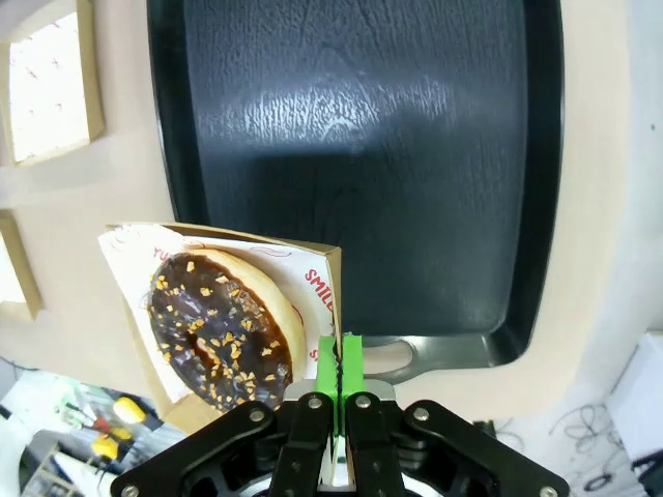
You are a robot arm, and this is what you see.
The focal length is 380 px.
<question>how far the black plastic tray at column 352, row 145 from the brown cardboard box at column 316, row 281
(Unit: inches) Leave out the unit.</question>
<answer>5.7</answer>
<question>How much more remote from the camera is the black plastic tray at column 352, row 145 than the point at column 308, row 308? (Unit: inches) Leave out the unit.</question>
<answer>4.1</answer>
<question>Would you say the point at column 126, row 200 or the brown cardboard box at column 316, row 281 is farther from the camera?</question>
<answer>point at column 126, row 200</answer>
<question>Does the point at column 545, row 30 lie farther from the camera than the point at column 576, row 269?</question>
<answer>no</answer>
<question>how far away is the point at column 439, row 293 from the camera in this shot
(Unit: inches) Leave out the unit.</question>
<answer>11.9</answer>
